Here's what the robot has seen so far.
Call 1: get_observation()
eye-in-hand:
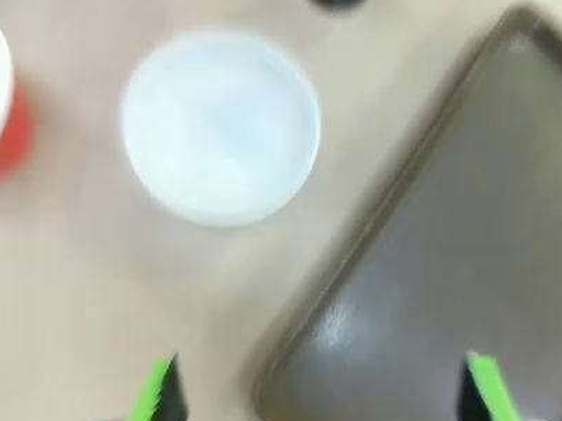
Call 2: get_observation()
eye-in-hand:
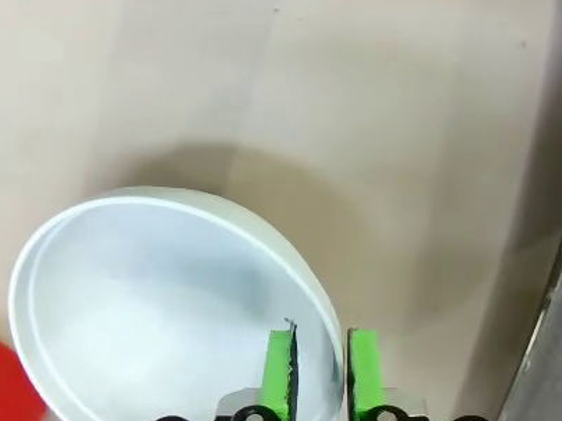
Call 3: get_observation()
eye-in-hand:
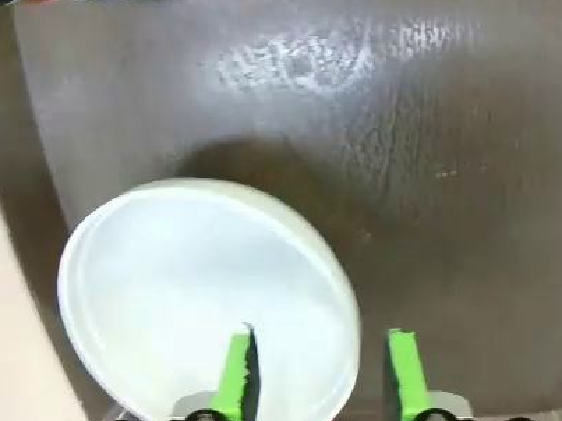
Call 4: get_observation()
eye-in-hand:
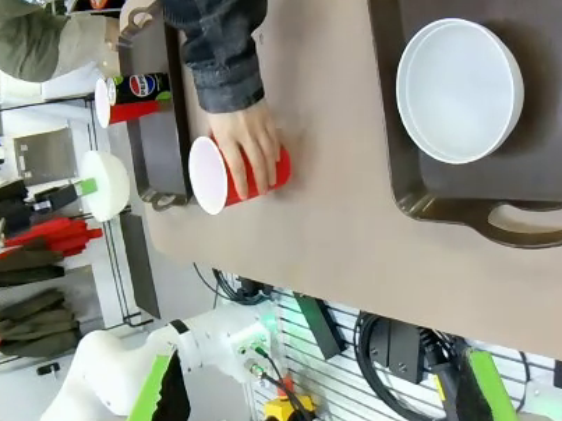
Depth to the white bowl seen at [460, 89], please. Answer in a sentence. The distance from the camera to the white bowl seen at [460, 89] is 16.3 inches.
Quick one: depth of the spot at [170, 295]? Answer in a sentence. Looking through the camera, the spot at [170, 295] is about 151.4 inches away.
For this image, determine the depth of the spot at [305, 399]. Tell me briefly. The spot at [305, 399] sits 40.1 inches from the camera.
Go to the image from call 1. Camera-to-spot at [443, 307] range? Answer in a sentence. In camera coordinates, the spot at [443, 307] has a depth of 13.9 inches.
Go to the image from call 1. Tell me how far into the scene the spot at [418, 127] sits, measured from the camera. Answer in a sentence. The distance between the lens and the spot at [418, 127] is 14.1 inches.
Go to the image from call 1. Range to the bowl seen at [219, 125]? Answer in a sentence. The distance between the lens and the bowl seen at [219, 125] is 13.2 inches.
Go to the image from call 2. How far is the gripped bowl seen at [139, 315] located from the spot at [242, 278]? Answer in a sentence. The straight-line distance between the gripped bowl seen at [139, 315] and the spot at [242, 278] is 1.7 inches.
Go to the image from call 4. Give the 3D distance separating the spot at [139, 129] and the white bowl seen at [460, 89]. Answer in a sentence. The real-world distance between the spot at [139, 129] and the white bowl seen at [460, 89] is approximately 31.6 inches.
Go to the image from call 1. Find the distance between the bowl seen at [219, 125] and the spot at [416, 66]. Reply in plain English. Straight-line distance, the bowl seen at [219, 125] to the spot at [416, 66]: 6.0 inches.
